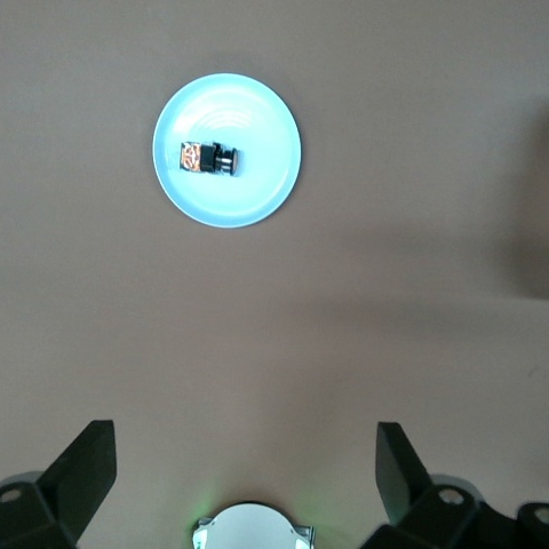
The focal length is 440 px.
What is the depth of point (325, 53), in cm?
53.3
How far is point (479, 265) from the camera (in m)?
0.590
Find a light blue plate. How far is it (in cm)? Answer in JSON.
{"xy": [232, 111], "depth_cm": 54.9}
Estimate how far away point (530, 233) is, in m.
0.577
